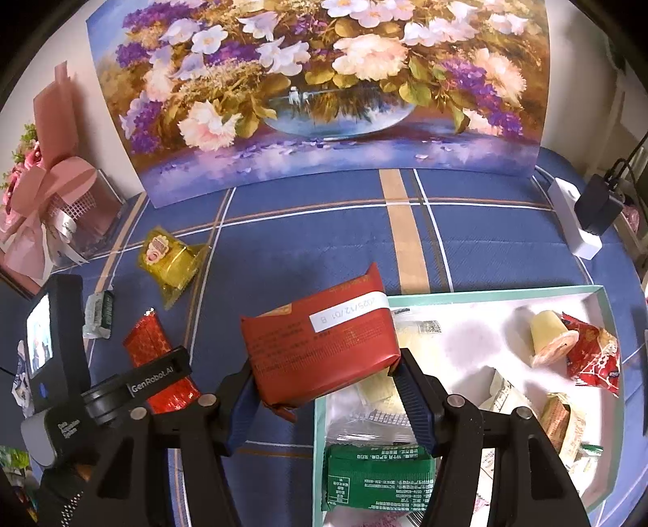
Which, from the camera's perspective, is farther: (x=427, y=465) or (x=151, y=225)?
(x=151, y=225)

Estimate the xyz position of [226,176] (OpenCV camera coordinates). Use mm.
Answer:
(-137, -147, 294)

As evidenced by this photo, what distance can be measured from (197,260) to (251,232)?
69mm

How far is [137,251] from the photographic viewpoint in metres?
0.288

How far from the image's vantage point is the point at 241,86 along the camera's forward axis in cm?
19.9

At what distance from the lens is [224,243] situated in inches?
10.23

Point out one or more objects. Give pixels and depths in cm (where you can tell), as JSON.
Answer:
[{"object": "jelly cup", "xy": [549, 339]}, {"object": "teal-rimmed white box", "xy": [560, 301]}, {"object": "green packet", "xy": [379, 476], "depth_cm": 10.8}, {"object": "flower painting", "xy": [324, 93], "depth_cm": 21.1}, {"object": "white power strip", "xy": [575, 219]}, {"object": "brick-red packet", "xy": [320, 349], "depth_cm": 9.8}]

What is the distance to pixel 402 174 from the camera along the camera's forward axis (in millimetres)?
273

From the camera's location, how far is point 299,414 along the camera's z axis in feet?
0.553

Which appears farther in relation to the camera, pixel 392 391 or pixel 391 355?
pixel 392 391

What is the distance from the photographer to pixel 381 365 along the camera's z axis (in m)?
0.095

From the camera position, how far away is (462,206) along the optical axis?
0.239 metres

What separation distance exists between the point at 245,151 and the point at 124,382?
0.915ft

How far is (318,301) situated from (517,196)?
0.309m

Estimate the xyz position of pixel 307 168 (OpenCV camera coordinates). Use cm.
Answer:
(-2.5, -14.7, 28.6)

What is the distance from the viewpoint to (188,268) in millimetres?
220

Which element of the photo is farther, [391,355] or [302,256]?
[302,256]

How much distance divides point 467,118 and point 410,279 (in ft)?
0.704
